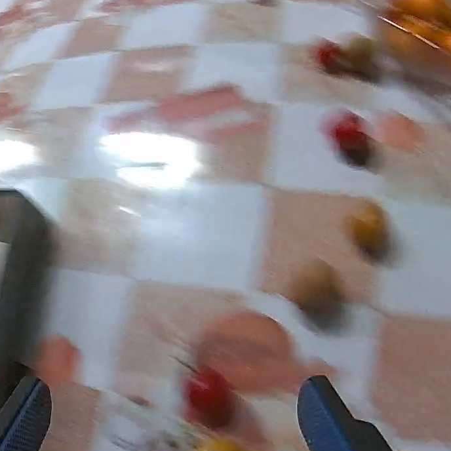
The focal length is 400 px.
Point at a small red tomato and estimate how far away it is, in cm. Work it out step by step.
Location: (210, 397)
Endpoints: (185, 397), (233, 397)
Span in pixels = 233 − 185 = 48 px
True span ≈ 2.2 cm
Distance = focal length × true span ÷ span in pixels = 400 × 2.2 ÷ 48 = 18.3 cm
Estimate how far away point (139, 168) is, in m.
0.247
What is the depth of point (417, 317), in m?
0.175
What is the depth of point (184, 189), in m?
0.233
